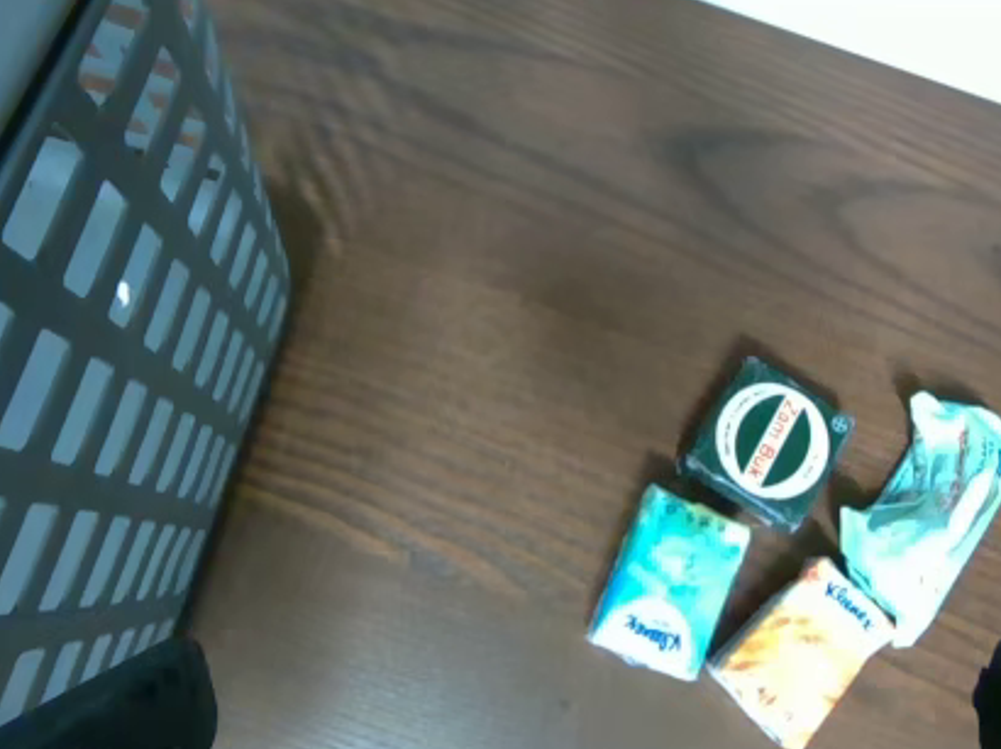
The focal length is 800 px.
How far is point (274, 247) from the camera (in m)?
0.32
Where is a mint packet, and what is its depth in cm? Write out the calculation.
Location: (684, 547)
Edges: (638, 663), (700, 507)
Size in pixels = √((700 - 638)² + (663 - 507)²) = 168 px
Real size ≈ 7.5 cm
Distance = focal length × real size / size in pixels = 800 × 7.5 / 168 = 35.7 cm
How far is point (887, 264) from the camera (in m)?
0.43
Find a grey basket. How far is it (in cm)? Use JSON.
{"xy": [50, 269], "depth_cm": 16.2}
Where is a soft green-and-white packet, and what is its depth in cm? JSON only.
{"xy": [907, 540], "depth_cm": 36.2}
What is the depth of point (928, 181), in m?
0.45
